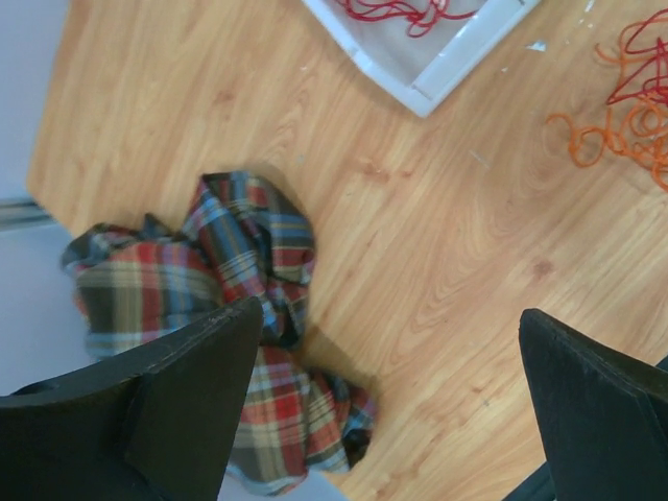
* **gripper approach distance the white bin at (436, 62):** 9 inches
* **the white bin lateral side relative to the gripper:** right
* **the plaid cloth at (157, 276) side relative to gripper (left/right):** left
